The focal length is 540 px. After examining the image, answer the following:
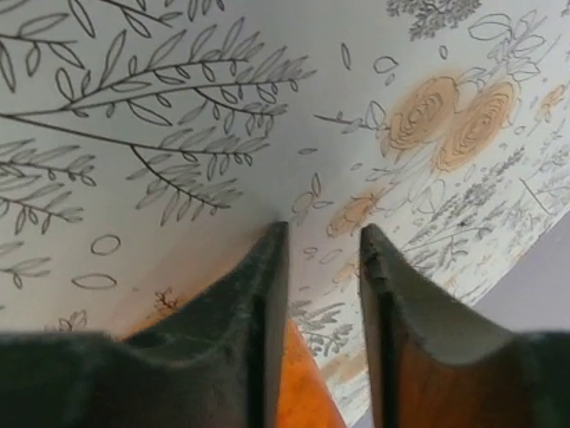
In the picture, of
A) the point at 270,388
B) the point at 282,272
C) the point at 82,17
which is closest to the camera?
the point at 82,17

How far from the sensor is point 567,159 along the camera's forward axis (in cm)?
29.8

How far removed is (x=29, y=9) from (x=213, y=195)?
0.06m

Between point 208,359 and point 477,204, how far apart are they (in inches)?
8.34

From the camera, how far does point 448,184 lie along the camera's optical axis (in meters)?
0.21

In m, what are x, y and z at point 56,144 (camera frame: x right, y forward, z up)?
(-0.037, 0.090, 0.011)

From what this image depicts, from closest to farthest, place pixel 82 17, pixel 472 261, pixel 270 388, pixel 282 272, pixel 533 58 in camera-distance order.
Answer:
pixel 82 17, pixel 270 388, pixel 282 272, pixel 533 58, pixel 472 261

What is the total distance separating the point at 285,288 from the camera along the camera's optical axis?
0.15m

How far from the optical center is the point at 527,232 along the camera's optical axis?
0.36 meters

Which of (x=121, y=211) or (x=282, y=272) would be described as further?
(x=282, y=272)

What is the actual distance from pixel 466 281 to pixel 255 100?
283 millimetres

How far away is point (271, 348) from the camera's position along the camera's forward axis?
11.0 cm

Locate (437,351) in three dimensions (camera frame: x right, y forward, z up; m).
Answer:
(0.019, 0.066, -0.017)

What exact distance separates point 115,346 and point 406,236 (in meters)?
0.19

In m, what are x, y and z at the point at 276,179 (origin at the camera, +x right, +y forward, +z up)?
(-0.002, 0.134, 0.009)

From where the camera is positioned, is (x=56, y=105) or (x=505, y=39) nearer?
(x=56, y=105)

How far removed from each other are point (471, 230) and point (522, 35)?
0.14 metres

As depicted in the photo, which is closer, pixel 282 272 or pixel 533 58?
pixel 282 272

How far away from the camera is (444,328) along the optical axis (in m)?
0.08

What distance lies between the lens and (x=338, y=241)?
0.18 metres

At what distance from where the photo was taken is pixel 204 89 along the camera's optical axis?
0.10 meters

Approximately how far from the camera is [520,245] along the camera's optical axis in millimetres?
383

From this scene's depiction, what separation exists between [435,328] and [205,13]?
0.201 ft
